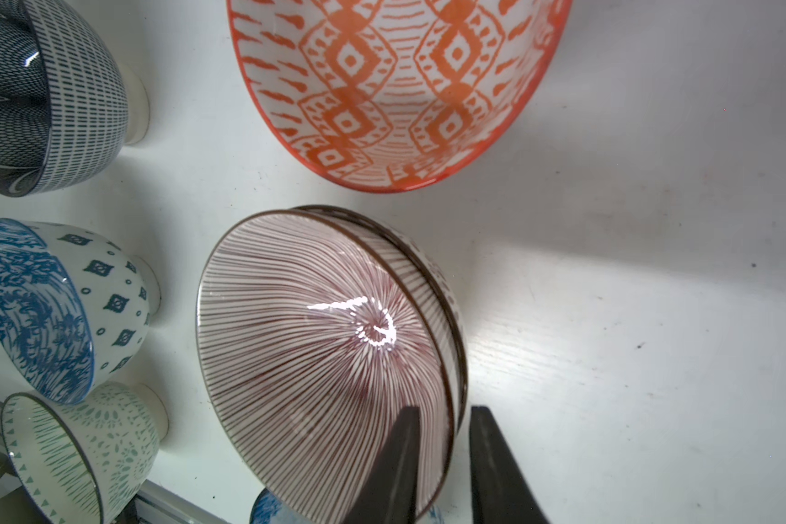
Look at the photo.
**Question:** What is the lateral distance, with direction, from the gripper tips to the white patterned bowl at (77, 294)?
**Answer:** Left 8.1 inches

**Question:** Please find the distance between the mauve radial-lined bowl at (330, 336) and the gripper's fingertips.
**Answer:** 3.1 inches

**Question:** Is the orange bowl at (394, 69) leftwards compared to the claw? True or false?
**Answer:** True

